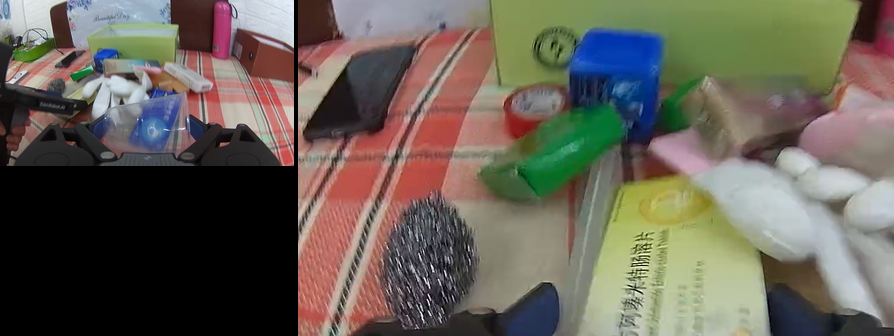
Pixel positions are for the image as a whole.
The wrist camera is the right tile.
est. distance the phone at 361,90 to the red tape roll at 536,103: 17 cm
